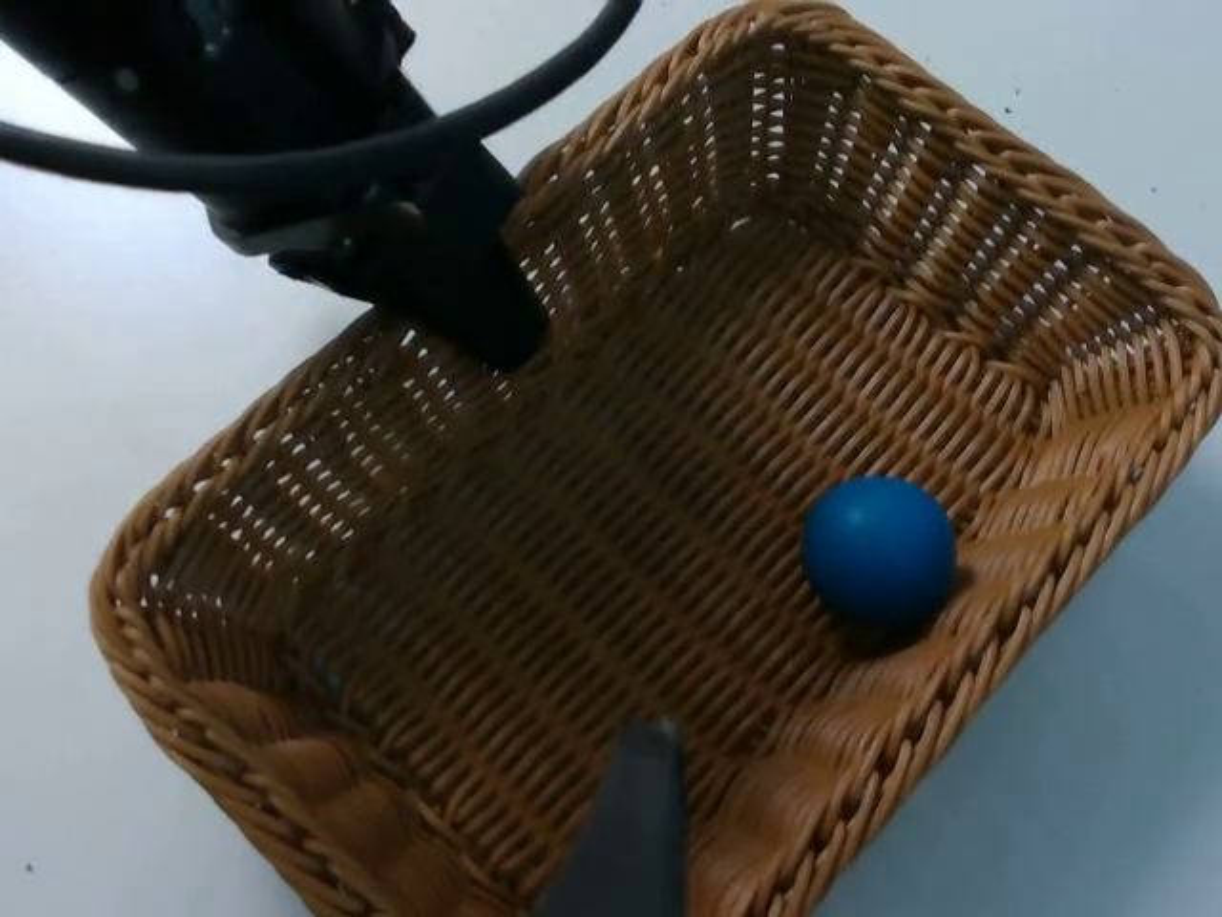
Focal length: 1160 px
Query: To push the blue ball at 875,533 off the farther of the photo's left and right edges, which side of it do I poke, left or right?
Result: Right.
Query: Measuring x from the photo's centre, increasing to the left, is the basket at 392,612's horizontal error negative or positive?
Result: Positive.
